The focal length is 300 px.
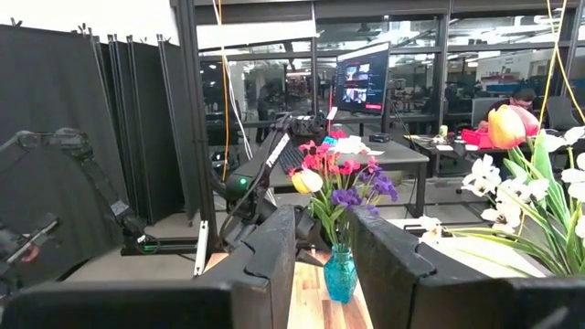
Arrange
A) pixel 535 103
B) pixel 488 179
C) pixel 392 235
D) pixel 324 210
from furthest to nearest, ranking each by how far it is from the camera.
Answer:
pixel 535 103
pixel 324 210
pixel 488 179
pixel 392 235

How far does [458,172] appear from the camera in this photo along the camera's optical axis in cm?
354.1

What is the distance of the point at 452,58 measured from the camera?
343.5 centimetres

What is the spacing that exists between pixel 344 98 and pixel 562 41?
3524mm

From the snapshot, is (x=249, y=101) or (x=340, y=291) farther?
(x=249, y=101)

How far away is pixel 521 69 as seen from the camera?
11.351ft

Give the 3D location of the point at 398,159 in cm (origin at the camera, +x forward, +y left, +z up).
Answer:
(135.1, -45.8, 2.5)

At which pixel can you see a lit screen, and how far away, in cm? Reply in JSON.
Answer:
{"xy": [360, 78], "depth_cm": 144.0}

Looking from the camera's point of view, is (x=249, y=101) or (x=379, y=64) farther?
(x=249, y=101)

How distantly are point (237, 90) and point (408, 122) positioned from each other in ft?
6.75

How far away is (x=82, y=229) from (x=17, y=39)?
1.29 m

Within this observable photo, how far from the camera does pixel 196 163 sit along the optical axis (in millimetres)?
821

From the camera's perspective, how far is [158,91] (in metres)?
2.65

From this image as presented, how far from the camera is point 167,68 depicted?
2.52m

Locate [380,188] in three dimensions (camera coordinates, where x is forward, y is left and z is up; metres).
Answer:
(0.566, -0.157, -0.046)

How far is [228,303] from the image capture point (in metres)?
0.04

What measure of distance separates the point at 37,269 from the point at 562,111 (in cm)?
491.8

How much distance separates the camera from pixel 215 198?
2.979ft
